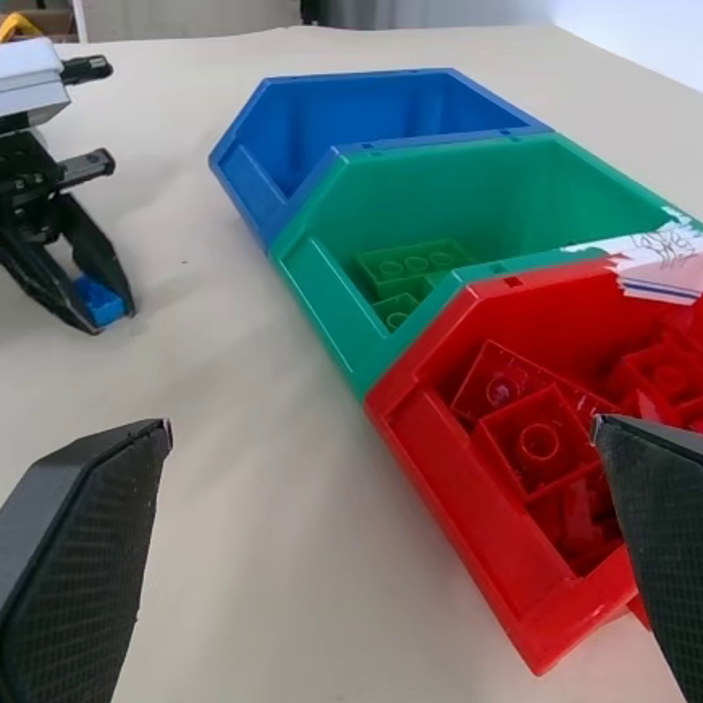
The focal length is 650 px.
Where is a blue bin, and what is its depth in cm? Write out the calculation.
Location: (301, 120)
Opposite edges: (221, 182), (469, 79)
Apparent size = sqrt((469 - 221)^2 + (182 - 79)^2) = 269 px
Physical size ≈ 17.7 cm
Distance from the camera = focal length * physical size / apparent size = 650 * 17.7 / 269 = 42.8 cm
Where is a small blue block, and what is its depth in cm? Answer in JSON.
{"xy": [107, 307], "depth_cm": 32.0}
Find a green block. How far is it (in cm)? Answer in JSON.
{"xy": [522, 186], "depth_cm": 36.3}
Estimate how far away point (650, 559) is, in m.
0.086
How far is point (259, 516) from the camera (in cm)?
24.8
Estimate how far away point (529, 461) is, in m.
0.214
